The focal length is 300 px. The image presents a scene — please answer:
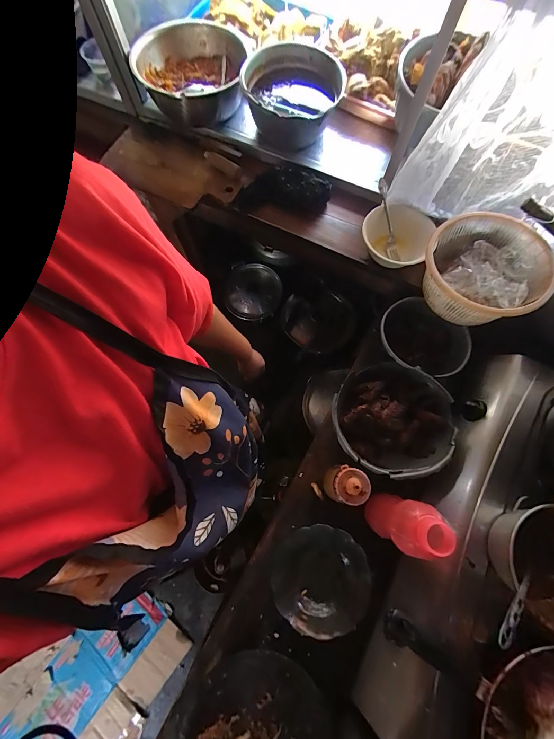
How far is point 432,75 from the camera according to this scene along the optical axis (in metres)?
0.547

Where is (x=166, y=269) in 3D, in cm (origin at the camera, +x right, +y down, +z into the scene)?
(-9.3, -8.4, 25.1)

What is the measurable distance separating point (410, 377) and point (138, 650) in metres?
1.394

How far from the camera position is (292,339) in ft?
4.138

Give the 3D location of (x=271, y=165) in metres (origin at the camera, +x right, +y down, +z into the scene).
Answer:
(-0.013, -0.479, 0.699)

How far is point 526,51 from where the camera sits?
42.3 cm

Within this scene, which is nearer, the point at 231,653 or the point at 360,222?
the point at 231,653

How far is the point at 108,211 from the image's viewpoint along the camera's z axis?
0.666 feet

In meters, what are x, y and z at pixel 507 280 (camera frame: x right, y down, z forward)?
(0.441, -0.170, 0.568)

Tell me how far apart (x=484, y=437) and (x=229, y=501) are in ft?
1.701

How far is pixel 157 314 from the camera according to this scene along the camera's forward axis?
24.2cm

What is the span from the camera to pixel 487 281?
58.1 cm

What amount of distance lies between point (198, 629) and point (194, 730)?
30.01 inches

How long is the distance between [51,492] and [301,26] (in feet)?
3.772

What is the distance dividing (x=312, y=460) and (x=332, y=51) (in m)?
0.943

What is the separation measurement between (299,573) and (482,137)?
0.834 metres

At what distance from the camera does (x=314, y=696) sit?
19.23 inches

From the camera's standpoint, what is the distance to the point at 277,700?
502 mm

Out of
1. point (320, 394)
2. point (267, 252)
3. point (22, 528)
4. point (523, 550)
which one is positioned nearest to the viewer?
point (22, 528)

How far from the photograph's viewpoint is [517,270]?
1.933 ft

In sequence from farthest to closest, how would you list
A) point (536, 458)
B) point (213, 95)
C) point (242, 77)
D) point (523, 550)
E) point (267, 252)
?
point (267, 252) → point (213, 95) → point (242, 77) → point (536, 458) → point (523, 550)

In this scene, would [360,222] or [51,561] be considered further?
[360,222]

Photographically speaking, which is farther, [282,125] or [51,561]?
[282,125]
